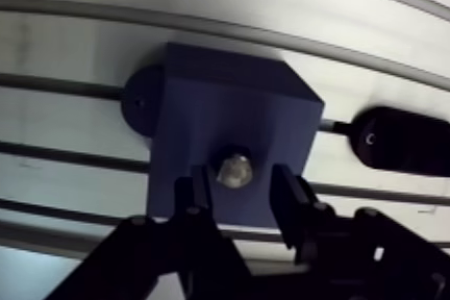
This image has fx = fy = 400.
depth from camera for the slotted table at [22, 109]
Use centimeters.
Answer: Its depth is about 25.0 cm.
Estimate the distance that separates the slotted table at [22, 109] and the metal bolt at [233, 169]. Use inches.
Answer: 5.8 in
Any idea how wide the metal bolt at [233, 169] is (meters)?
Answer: About 0.016 m.
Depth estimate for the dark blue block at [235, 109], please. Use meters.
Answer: Around 0.178 m.
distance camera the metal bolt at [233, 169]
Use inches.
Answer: It's roughly 7.1 in from the lens.
